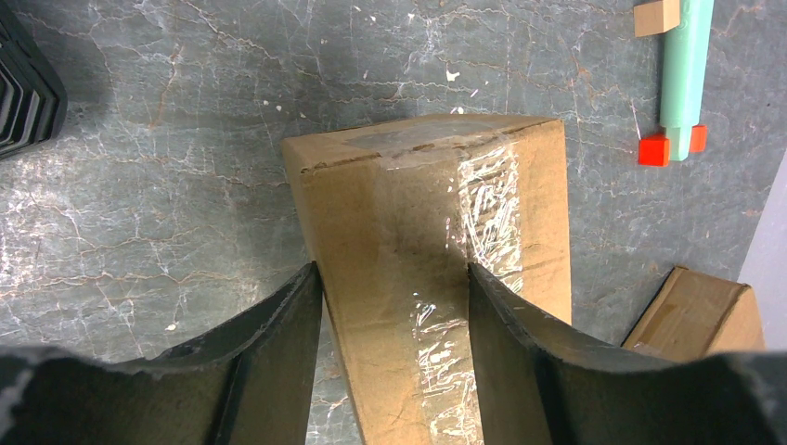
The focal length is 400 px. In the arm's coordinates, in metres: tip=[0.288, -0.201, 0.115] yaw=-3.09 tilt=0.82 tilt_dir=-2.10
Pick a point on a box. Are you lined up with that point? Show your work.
Box: at (701, 322)
Spot straight below the gripper: (394, 273)
Gap right in the image: about 0.408 m
Gap up in the image: about -0.149 m
Image right, in the arm's axes = (cos(yaw), sin(yaw)) = (cos(-3.09), sin(-3.09)) = (-0.999, -0.052)
Image up, in the arm's axes = (-sin(yaw), cos(yaw)) = (0.052, -0.999)
Move = gap right * image right + gap up * image up = 0.408 * (-0.999, -0.052) + (-0.149) * (0.052, -0.999) = (-0.415, 0.128) m
Target = tip + move = (0.288, -0.201) + (-0.415, 0.128) = (-0.127, -0.073) m
Length of the move = sqrt((-0.415)^2 + 0.128^2) = 0.434 m
Lined up (within 0.02 m)? 0.434 >= 0.02, so no
